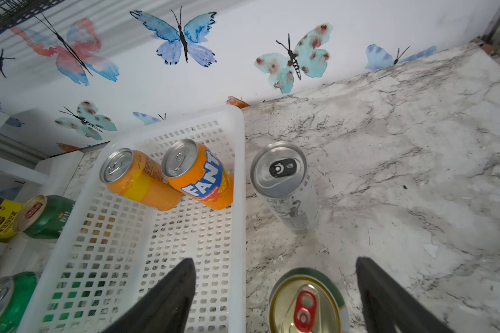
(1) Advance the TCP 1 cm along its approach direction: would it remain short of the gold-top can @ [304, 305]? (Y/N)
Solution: Y
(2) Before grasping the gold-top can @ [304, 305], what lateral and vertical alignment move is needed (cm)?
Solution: 2.5 cm to the right / 6.5 cm down
